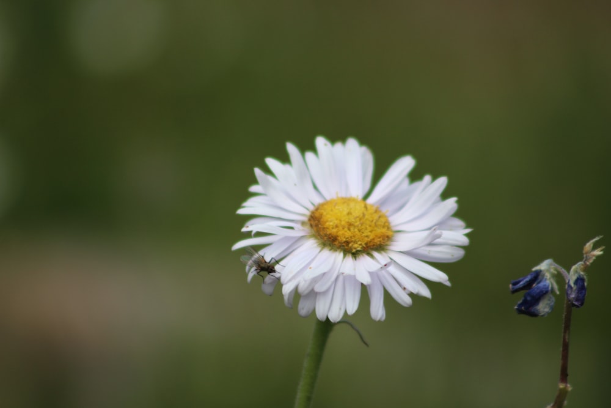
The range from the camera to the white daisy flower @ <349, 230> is 6.4 inches.
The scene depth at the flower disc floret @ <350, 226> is 6.5 inches.
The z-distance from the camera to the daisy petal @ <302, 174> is 6.7 inches.
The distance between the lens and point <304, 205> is 6.7 inches.
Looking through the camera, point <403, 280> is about 6.0 inches away.
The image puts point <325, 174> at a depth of 7.1 inches.
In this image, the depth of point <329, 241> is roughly 6.4 inches.
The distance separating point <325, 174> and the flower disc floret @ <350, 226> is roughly 0.7 inches.
